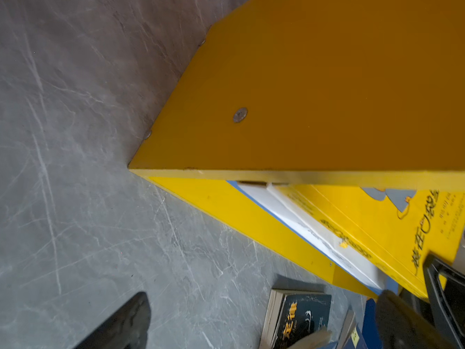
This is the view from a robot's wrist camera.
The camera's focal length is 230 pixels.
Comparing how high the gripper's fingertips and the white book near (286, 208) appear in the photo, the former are lower.
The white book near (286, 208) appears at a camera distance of 144 mm.
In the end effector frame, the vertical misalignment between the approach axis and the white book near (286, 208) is 3 mm up.
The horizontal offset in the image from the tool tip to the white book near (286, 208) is 15 mm right.
